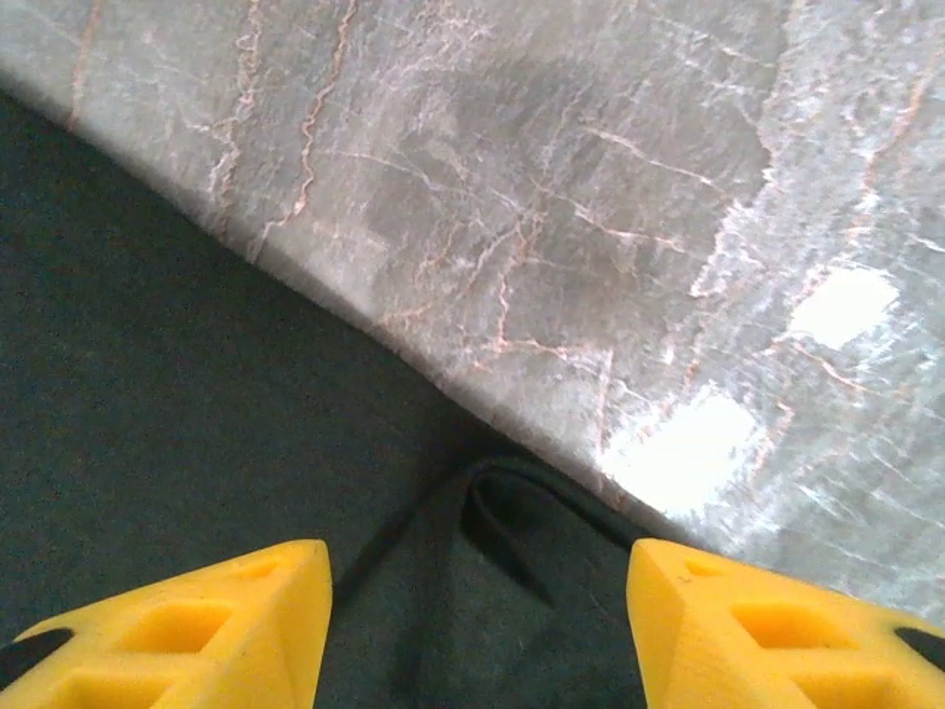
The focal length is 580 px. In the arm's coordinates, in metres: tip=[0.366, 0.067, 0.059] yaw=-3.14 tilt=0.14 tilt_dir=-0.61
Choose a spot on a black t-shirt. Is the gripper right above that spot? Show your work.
Black t-shirt: at (163, 399)
Going straight down, the gripper lands at: (502, 434)
Gap right in the image ≈ -0.082 m
Gap up in the image ≈ 0.005 m
Image right, in the arm's axes = (cos(yaw), sin(yaw)) = (cos(-3.14), sin(-3.14)) = (-1.000, -0.002)
Image up, in the arm's axes = (-sin(yaw), cos(yaw)) = (0.002, -1.000)
Move = gap right · image right + gap up · image up = -0.082 · (-1.000, -0.002) + 0.005 · (0.002, -1.000) = (0.082, -0.005) m
Target = tip + move = (0.366, 0.067) + (0.082, -0.005) = (0.448, 0.062) m
Distance to move = √(0.082² + (-0.005)²) = 0.082 m
Lined up (within 0.02 m)? 0.082 ≥ 0.02, so no
